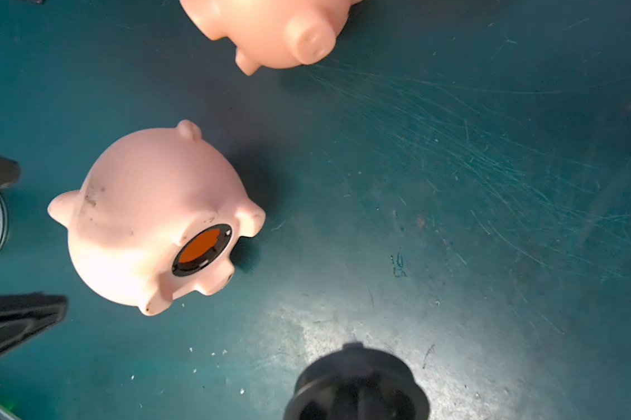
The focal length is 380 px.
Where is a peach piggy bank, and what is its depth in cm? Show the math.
Pixel: (156, 218)
Opposite edges: (100, 156), (216, 291)
Size in pixels = √((216 − 100)² + (291 − 156)²) = 178 px
Real size ≈ 11.4 cm
Depth = focal length × real size / size in pixels = 380 × 11.4 / 178 = 24.3 cm
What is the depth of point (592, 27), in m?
0.224
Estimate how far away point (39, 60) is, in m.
0.403
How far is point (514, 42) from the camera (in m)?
0.239
